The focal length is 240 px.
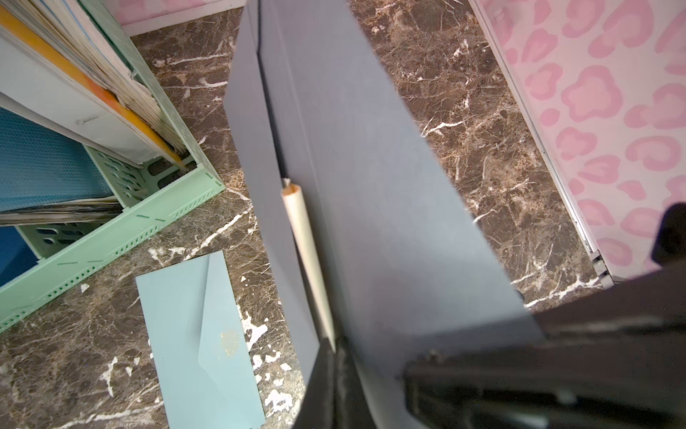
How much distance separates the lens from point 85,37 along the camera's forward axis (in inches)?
6.38

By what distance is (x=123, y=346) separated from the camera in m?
0.300

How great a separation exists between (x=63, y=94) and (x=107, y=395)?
32.0cm

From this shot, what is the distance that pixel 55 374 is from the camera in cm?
28.5

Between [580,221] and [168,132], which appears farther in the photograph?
[580,221]

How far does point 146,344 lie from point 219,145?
0.861 feet

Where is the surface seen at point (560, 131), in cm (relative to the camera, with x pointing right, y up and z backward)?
(46.1, 15.8, -48.8)

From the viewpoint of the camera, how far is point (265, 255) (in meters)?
0.343

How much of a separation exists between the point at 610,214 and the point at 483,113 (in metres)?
0.320

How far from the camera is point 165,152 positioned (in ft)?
0.895

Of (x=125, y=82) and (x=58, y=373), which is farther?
(x=58, y=373)

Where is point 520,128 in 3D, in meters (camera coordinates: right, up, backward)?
(0.353, 0.152, -0.454)

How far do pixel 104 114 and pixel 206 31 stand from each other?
0.739 ft

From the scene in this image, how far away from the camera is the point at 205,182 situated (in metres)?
0.286

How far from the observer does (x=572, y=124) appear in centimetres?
46.7

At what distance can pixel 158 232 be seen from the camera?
12.67 inches

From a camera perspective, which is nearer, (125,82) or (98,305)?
(125,82)

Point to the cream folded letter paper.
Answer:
(308,252)
